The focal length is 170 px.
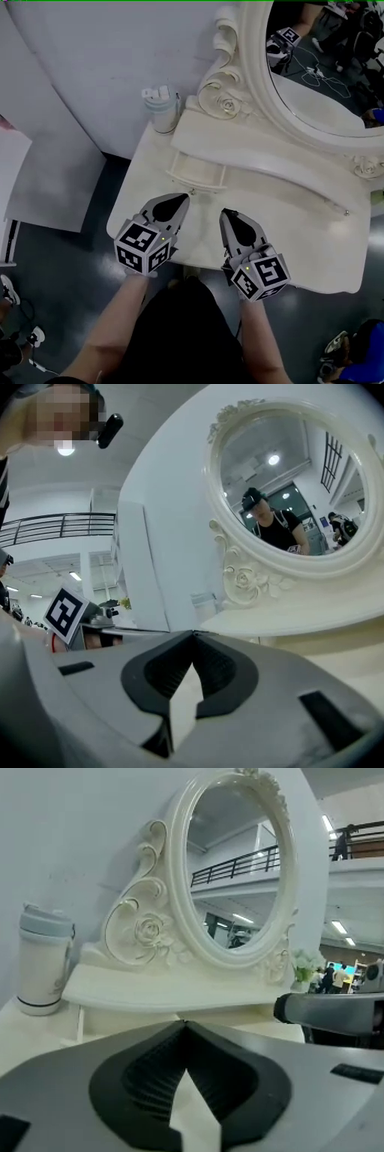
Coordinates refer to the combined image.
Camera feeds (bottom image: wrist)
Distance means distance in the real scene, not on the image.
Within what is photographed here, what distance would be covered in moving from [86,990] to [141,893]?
21.1 cm

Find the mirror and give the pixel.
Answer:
(232,872)

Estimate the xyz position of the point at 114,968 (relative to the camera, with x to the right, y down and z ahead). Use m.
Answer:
(-0.159, 0.020, 0.324)

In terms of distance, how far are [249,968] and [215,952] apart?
168 mm

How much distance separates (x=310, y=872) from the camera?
72.4 cm

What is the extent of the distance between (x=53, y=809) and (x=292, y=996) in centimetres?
52.5

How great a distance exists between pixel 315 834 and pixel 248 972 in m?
1.023

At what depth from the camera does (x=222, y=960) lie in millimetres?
448

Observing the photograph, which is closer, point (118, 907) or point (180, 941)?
point (118, 907)

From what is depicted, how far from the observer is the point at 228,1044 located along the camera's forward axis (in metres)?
0.079

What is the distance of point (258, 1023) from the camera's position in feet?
1.585

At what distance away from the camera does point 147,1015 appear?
250mm

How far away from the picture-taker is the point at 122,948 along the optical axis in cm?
32.4

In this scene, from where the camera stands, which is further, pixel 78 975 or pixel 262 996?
pixel 262 996

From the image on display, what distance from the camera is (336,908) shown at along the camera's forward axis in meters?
3.503

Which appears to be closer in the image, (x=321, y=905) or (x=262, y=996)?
(x=262, y=996)

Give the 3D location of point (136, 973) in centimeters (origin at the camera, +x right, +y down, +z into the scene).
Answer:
(-12.0, 3.2, 35.2)

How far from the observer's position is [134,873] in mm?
335
